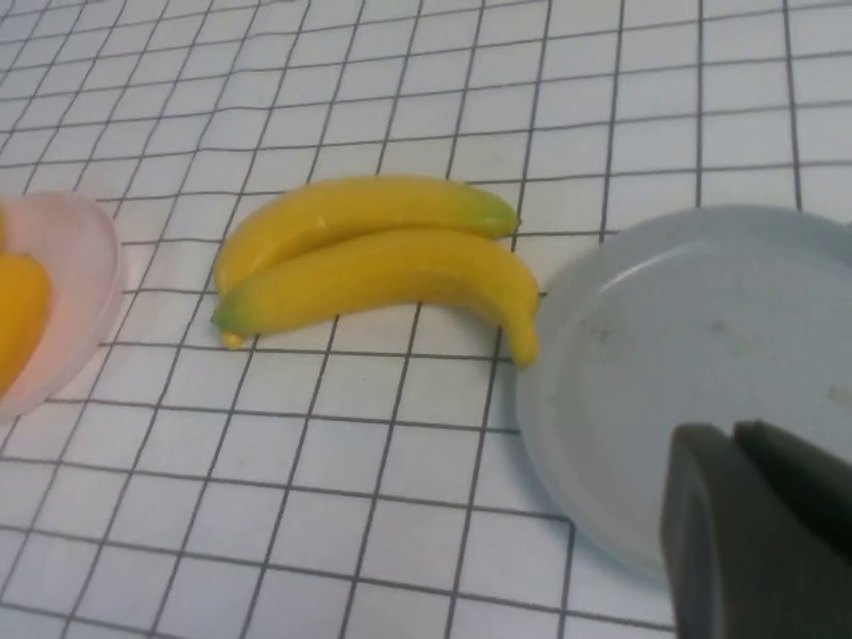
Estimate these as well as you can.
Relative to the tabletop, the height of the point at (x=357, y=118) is 0.0 inches.
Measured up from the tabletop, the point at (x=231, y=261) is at 1.4 inches.
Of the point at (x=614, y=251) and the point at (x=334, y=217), the point at (x=614, y=251) is lower.
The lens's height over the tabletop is 14.0 inches.
